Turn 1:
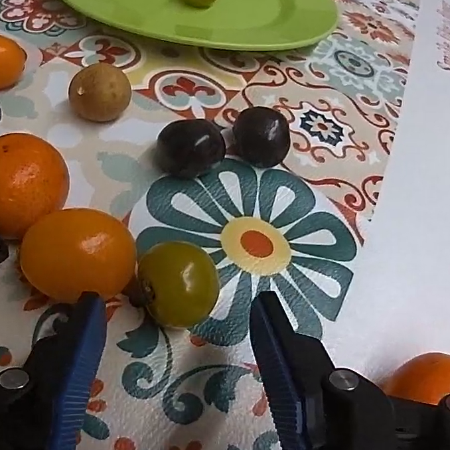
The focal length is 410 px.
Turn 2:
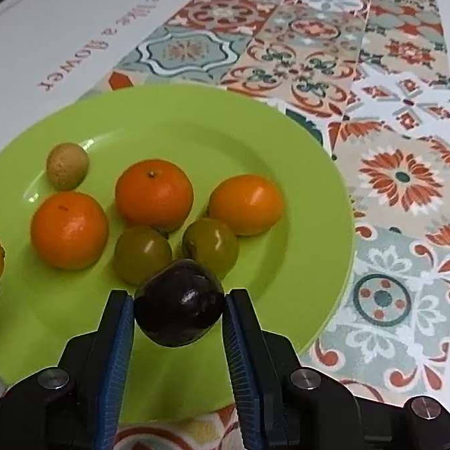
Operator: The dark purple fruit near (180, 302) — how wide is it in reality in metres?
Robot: Approx. 0.03 meters
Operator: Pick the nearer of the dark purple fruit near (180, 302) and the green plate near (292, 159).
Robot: The dark purple fruit
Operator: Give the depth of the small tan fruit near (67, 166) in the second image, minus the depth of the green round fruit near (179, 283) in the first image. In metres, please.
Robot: 0.11 meters
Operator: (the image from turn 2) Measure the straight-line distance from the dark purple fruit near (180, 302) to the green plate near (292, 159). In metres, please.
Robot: Approx. 0.14 meters
